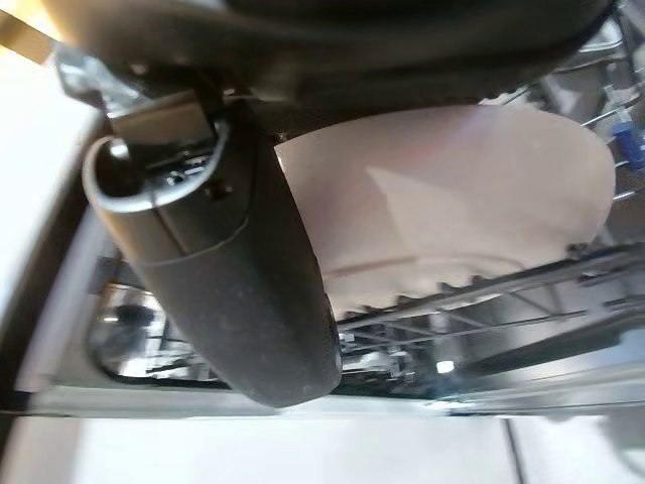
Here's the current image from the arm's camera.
Work out how far the surface at <412, 245> is from the camera's viewpoint.
106 millimetres.

Work out how far the surface at <614, 56> is from the camera's viewpoint.
169 millimetres.

Work out how far the surface at <411, 269> is from the camera's viewpoint.
115 millimetres.

Work out how far the surface at <556, 232> is from the camera's viewpoint.
109 millimetres.

Work out how far the surface at <285, 244> is from the camera's viewpoint.
64 millimetres.

